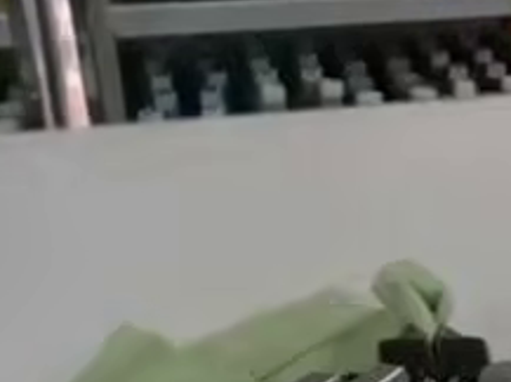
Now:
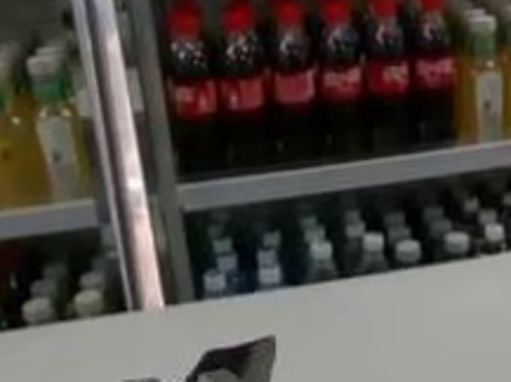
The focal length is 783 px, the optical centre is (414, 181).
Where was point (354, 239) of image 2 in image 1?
[310, 84]
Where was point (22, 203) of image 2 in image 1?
out of view
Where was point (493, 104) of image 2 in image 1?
out of view
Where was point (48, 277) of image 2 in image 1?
out of view
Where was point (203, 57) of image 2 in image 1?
out of view
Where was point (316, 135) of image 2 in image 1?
out of view
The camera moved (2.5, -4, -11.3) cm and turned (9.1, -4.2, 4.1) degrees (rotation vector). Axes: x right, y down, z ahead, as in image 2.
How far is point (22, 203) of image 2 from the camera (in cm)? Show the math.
In image 1: out of view, so can't triangulate
Estimated depth ≈ 107.4 cm
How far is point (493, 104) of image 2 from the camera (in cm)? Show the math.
In image 1: out of view, so can't triangulate
Estimated depth ≈ 119.8 cm
